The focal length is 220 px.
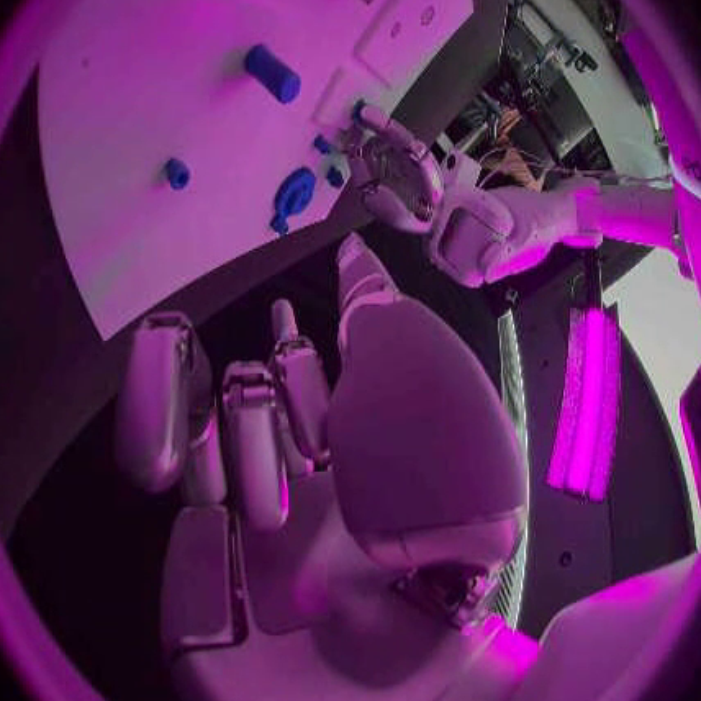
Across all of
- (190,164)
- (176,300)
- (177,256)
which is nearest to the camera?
(190,164)

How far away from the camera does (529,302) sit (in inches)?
80.39

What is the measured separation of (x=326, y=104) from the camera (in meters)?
0.155

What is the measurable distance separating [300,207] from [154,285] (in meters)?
0.185

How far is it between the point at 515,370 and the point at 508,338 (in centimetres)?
42.7

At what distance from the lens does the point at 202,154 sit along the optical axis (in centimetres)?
10.6

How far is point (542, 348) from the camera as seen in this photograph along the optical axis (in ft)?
5.286

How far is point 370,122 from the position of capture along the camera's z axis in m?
0.189

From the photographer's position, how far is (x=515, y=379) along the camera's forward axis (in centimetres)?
172.7

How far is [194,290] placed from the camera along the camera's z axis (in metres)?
0.229

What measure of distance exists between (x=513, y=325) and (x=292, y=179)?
8.785 ft

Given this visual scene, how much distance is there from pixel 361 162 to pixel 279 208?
0.373 feet

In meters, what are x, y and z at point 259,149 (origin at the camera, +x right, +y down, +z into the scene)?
(-0.079, -0.139, 0.150)

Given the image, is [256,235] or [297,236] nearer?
[256,235]

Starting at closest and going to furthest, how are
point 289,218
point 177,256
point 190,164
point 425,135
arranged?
point 190,164 < point 177,256 < point 289,218 < point 425,135

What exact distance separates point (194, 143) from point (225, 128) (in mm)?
24

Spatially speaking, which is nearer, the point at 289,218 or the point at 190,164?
the point at 190,164

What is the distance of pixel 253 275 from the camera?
0.348 m

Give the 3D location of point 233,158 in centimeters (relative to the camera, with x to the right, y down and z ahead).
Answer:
(-9.3, -12.1, 13.4)

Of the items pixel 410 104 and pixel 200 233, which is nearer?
pixel 200 233

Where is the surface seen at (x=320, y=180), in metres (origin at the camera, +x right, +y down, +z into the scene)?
(-0.043, -0.196, 0.280)

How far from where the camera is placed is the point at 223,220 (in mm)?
182

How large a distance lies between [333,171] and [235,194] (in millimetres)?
161
